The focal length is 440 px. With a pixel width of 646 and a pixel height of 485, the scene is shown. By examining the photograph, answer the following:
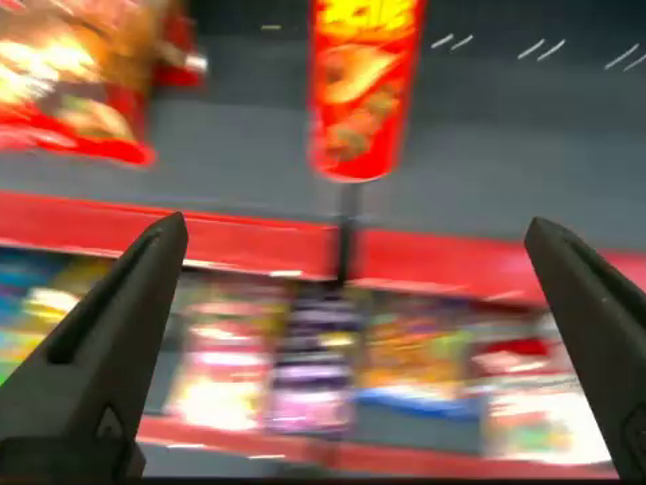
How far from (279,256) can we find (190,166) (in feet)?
0.353

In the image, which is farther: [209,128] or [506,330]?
[506,330]

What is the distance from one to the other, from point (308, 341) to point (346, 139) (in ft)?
1.483

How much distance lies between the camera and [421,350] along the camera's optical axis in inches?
25.70

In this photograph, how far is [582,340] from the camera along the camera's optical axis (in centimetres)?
10.0

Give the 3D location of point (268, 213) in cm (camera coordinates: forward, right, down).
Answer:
(30.7, -3.8, -2.0)

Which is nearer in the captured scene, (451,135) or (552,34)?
(451,135)

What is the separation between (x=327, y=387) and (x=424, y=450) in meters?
0.158

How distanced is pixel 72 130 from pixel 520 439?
0.644 meters

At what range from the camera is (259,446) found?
0.617 metres

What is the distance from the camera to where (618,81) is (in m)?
0.478

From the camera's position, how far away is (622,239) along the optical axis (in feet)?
0.995

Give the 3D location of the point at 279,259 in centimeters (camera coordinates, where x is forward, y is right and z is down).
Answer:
(31.1, -3.1, 1.2)

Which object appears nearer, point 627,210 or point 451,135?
point 627,210

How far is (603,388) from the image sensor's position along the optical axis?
91 mm

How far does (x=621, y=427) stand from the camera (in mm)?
85

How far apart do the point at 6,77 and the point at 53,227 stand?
123 millimetres

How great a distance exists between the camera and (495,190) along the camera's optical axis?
33.3 centimetres

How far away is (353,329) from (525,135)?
0.398 m

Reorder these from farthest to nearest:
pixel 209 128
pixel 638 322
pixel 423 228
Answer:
pixel 209 128, pixel 423 228, pixel 638 322

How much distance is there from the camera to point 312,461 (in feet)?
2.025

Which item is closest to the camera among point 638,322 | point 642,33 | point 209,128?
point 638,322

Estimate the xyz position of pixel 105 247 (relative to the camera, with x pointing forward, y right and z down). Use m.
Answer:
(0.337, -0.167, 0.004)
